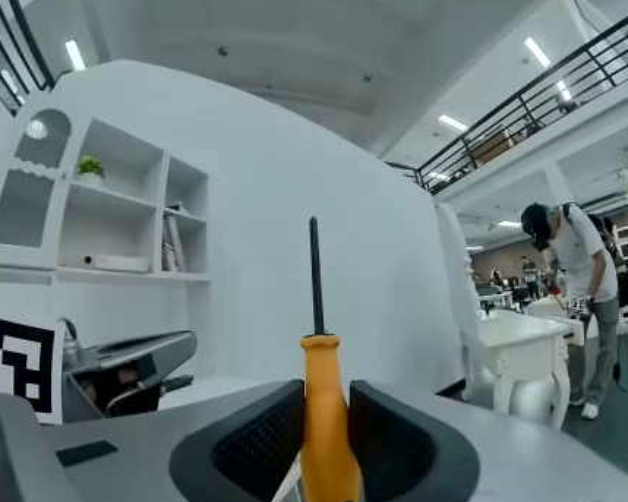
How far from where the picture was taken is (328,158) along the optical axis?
1765 mm

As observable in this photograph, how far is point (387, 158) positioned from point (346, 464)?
6.528m

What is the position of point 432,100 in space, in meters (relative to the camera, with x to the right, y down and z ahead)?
(2.358, -3.184, 3.750)

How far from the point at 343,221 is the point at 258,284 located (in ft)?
2.503

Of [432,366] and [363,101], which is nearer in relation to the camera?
[432,366]

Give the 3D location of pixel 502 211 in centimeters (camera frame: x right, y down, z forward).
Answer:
(410.7, -96.9, 385.2)

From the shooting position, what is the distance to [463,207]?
11.611ft

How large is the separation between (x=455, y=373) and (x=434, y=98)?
493.6 centimetres

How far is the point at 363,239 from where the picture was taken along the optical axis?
1.625m

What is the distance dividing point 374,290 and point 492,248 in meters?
6.368

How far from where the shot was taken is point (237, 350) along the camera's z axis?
3.593 ft

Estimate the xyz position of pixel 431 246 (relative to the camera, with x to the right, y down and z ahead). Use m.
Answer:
(1.093, -0.056, 1.894)

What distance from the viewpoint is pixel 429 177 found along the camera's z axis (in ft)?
14.339

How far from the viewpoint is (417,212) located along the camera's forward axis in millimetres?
1958

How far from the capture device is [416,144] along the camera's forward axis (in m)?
5.432

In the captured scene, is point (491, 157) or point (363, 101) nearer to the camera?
point (491, 157)

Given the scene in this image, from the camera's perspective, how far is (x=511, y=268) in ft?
16.596

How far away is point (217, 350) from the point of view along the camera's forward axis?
3.262ft

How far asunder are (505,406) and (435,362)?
0.919 m

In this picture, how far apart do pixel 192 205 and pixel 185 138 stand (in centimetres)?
57.9

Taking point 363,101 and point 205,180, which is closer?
point 205,180

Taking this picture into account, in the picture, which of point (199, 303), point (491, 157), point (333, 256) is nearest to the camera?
point (199, 303)

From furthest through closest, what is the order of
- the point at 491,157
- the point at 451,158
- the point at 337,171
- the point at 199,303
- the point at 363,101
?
the point at 363,101 > the point at 451,158 > the point at 491,157 > the point at 337,171 > the point at 199,303
